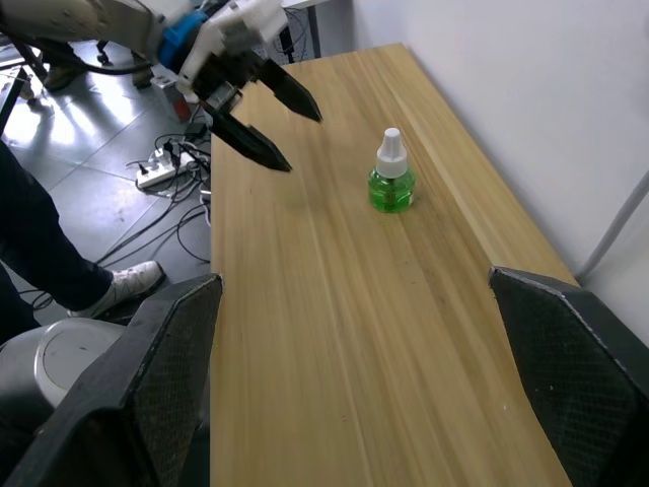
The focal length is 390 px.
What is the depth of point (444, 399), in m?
0.26
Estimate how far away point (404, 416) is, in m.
0.25
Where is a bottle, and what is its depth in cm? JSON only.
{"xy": [390, 182], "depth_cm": 36.1}
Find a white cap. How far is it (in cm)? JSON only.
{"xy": [390, 156], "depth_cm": 35.1}
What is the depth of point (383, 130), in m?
0.45
